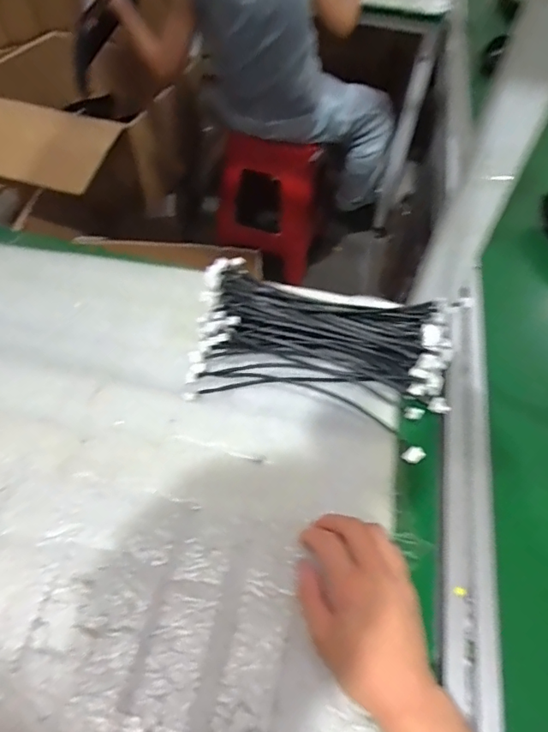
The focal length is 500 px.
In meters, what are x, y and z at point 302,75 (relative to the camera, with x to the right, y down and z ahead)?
(0.079, -0.800, 1.379)

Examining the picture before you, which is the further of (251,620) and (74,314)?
(74,314)

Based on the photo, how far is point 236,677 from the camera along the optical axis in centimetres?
35.6

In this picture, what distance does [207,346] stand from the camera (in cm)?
53.1

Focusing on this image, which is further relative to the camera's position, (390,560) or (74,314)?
(74,314)

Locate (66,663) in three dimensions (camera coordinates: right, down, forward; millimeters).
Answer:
(-146, 209, 352)

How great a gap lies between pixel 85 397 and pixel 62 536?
0.462ft

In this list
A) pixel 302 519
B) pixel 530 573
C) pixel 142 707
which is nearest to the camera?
pixel 142 707

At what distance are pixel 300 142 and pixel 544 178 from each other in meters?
0.698

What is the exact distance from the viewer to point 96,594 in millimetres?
380

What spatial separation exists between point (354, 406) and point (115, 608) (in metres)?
0.285

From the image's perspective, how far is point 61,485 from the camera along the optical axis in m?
0.437

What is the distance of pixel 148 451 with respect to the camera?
1.527 feet

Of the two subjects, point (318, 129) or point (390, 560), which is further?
point (318, 129)

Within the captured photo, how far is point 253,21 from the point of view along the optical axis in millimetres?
1251

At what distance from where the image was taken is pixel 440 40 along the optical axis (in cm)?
149.3

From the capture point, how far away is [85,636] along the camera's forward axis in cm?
36.4

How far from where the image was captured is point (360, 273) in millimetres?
2079

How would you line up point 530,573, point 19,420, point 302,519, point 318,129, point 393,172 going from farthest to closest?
point 393,172
point 318,129
point 530,573
point 19,420
point 302,519

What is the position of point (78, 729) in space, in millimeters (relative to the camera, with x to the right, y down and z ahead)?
(-128, 238, 329)

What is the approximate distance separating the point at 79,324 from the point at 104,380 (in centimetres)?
9.1

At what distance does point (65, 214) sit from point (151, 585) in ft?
4.278

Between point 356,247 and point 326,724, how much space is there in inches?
75.24
